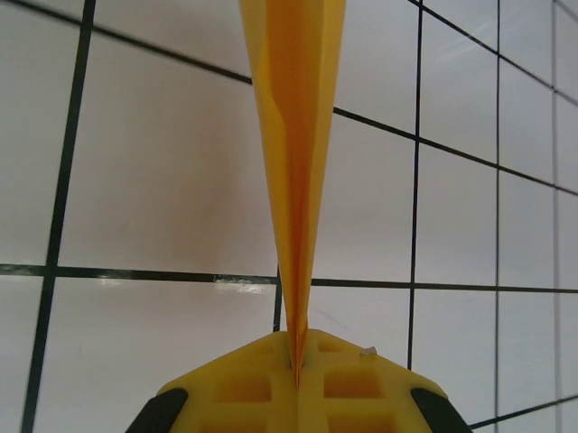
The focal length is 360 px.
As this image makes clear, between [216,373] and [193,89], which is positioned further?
[193,89]

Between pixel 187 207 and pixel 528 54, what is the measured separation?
355 mm

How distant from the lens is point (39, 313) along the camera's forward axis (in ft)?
0.431

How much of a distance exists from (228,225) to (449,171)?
0.176m

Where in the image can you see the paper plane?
[293, 135]

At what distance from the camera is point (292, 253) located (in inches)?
3.18

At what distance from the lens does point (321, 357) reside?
2.92 inches

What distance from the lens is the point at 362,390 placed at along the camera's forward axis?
69mm

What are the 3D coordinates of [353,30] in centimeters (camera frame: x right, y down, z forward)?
(4.0, -11.8, 22.0)

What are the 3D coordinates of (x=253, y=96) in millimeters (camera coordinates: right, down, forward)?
(-18, -63, 182)

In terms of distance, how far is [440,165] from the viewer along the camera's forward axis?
0.256 meters

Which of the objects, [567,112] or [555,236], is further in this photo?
[567,112]

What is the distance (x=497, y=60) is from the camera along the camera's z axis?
305 millimetres

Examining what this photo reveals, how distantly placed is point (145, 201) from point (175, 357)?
6.9 cm

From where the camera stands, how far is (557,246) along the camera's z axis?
34.0 centimetres

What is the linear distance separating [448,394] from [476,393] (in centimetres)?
3.3

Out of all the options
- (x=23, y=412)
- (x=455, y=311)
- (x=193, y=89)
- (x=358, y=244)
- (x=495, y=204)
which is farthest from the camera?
(x=495, y=204)

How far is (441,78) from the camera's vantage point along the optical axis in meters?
0.263
